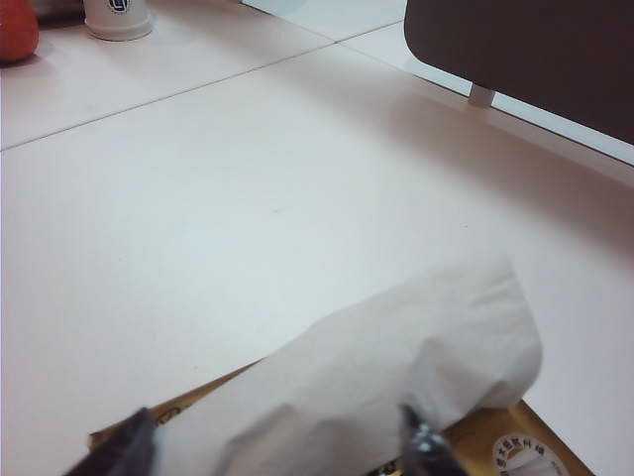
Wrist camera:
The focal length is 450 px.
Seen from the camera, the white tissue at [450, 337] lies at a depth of 12 centimeters.
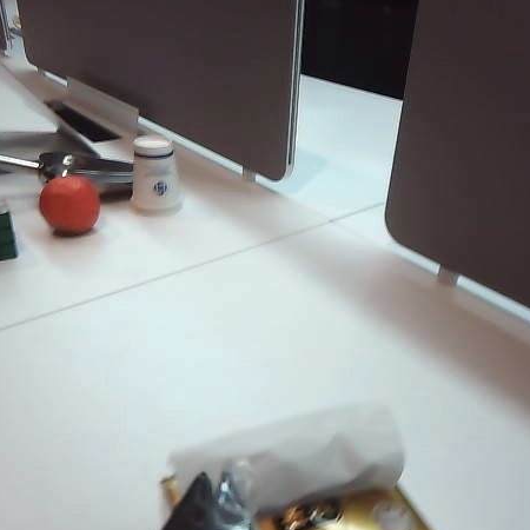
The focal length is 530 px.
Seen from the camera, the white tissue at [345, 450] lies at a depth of 29 centimeters.
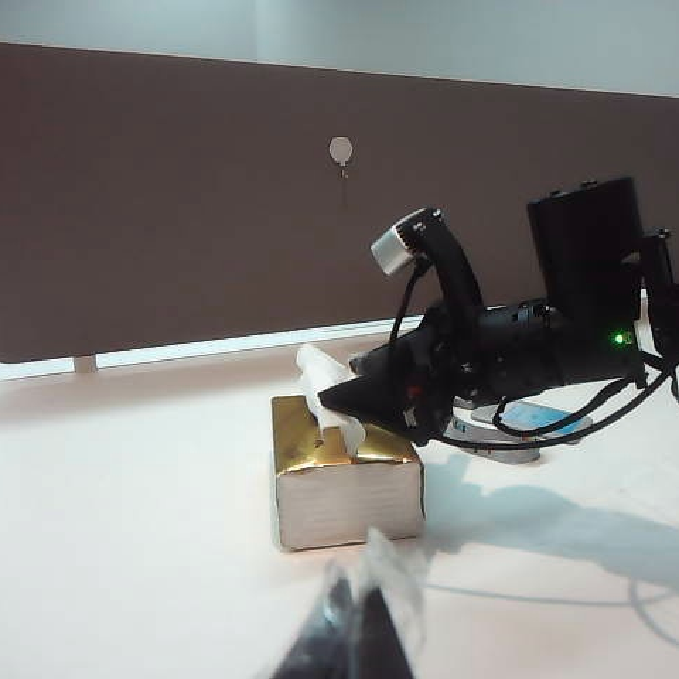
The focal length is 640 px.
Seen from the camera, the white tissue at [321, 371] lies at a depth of 46 centimeters.
